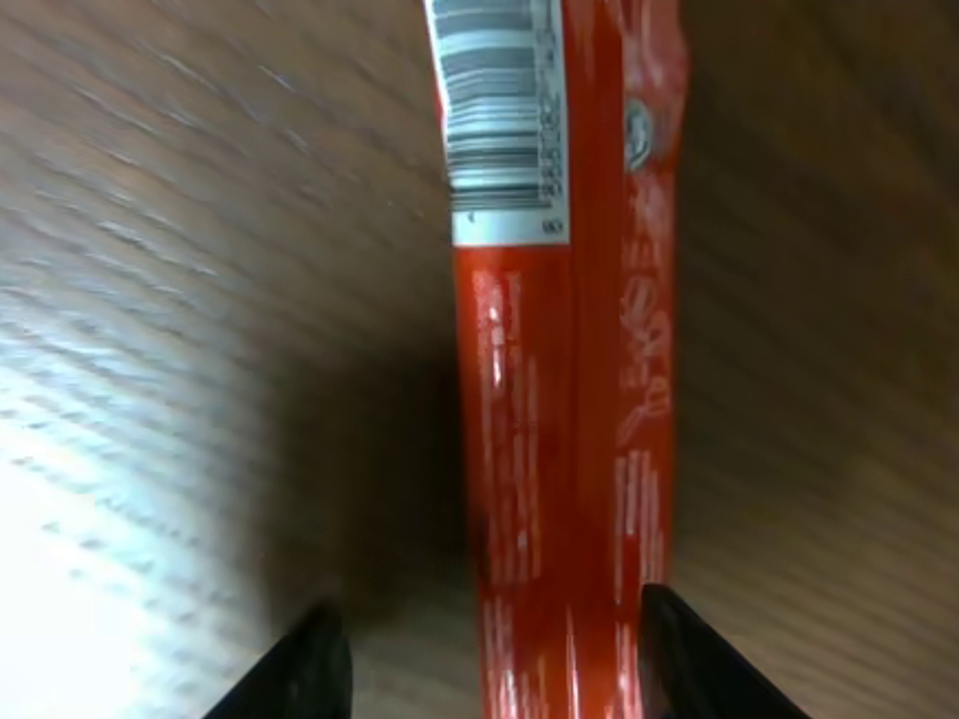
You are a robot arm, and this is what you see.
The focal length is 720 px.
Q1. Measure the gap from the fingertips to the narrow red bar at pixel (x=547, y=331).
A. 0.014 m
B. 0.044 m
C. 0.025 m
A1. B

